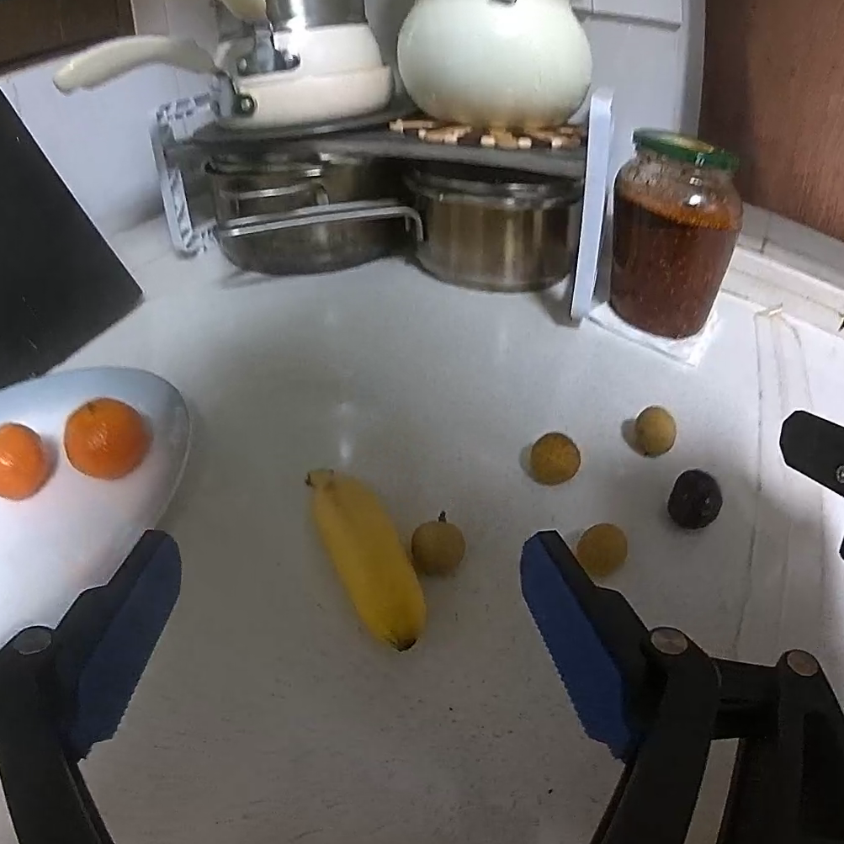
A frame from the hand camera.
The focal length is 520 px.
Question: To set a block down between the dark cherry @ [694, 497] and the small banana @ [358, 532] in the image, which side of the dark cherry @ [694, 497] should it go on, right or left?
Answer: Left.

Question: Camera's view: is rightward or leftward the way to push the dark cherry @ [694, 497] so it ends up touching the small banana @ [358, 532]?
Answer: Leftward.

